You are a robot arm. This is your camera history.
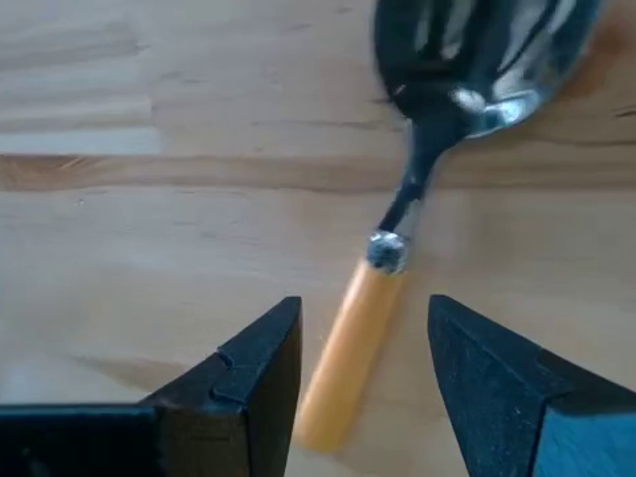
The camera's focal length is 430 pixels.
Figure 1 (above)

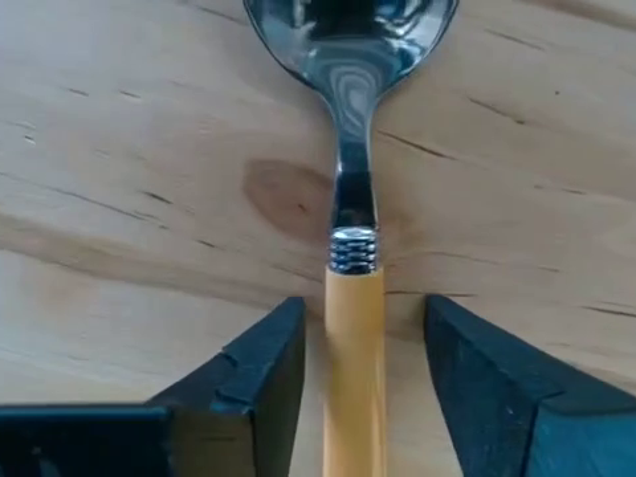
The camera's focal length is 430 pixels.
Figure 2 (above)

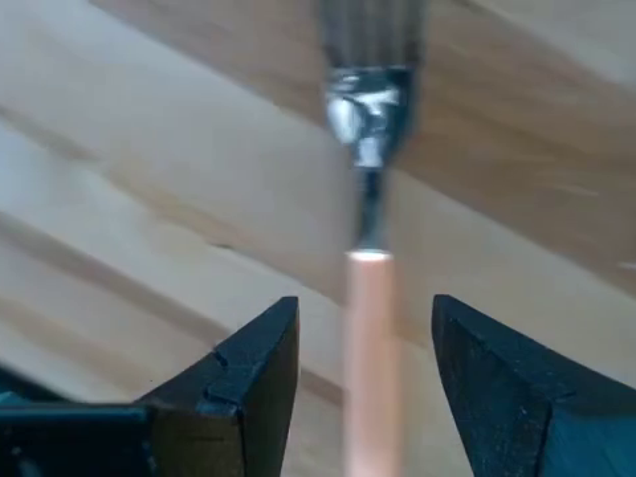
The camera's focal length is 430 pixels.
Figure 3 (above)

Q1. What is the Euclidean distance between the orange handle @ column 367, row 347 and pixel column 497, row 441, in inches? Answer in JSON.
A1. {"result_in": 3.2}

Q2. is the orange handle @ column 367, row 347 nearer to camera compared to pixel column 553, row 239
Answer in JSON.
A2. {"result": false}

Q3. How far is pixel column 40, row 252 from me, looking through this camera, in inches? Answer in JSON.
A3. {"result_in": 6.9}

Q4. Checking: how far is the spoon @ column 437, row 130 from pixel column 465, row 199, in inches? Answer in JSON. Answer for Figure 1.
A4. {"result_in": 0.8}

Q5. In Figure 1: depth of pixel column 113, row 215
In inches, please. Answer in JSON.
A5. {"result_in": 6.4}

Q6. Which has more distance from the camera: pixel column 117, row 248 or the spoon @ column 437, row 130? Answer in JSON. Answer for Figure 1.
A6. {"result": "pixel column 117, row 248"}

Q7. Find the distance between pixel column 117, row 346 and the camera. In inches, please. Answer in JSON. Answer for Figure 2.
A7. {"result_in": 4.5}

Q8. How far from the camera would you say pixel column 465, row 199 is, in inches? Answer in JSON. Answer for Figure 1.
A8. {"result_in": 4.4}

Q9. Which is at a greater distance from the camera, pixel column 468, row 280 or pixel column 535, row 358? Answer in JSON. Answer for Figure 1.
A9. {"result": "pixel column 468, row 280"}

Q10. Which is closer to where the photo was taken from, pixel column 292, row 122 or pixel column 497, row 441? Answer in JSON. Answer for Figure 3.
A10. {"result": "pixel column 497, row 441"}

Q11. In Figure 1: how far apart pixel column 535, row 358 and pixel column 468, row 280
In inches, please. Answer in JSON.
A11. {"result_in": 2.0}

